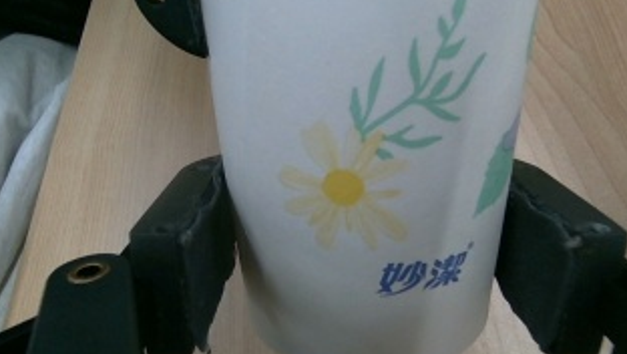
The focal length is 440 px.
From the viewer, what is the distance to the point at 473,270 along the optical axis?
0.078m

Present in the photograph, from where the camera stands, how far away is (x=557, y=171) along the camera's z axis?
0.170 meters

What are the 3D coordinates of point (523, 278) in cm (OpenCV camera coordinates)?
(3.8, 1.9, 8.0)

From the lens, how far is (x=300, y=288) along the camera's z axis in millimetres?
78

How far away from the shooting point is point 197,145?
0.205 meters

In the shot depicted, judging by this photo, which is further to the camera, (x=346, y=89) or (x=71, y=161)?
(x=71, y=161)

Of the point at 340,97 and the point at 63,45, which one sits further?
the point at 63,45

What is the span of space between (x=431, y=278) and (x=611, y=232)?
0.028 m

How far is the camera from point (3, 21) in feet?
0.887

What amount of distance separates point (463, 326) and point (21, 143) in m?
0.234

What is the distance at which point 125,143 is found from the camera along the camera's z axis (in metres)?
0.213

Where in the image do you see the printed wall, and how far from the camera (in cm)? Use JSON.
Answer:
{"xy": [358, 123], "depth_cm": 6.2}

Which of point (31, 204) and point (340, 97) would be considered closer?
point (340, 97)

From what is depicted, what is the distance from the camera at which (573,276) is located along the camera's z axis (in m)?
0.067

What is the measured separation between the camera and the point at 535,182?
0.273ft

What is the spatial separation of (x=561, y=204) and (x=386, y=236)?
0.032 m

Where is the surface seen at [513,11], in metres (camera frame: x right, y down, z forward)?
(0.028, -0.023, 0.059)

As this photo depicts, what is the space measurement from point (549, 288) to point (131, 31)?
25.3 cm
